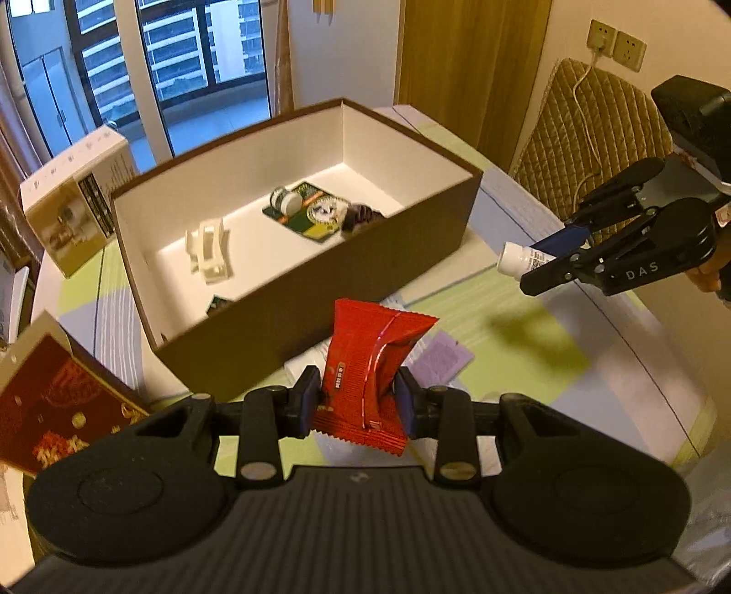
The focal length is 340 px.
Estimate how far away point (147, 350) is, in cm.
33.0
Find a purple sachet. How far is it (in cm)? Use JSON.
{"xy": [446, 359], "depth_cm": 32.8}
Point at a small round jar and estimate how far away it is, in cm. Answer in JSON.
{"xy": [286, 201], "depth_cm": 43.7}
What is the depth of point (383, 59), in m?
0.678
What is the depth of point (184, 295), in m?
0.374
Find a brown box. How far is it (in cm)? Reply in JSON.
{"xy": [402, 256], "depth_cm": 34.3}
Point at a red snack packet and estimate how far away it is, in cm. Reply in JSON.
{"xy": [370, 361], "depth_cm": 13.3}
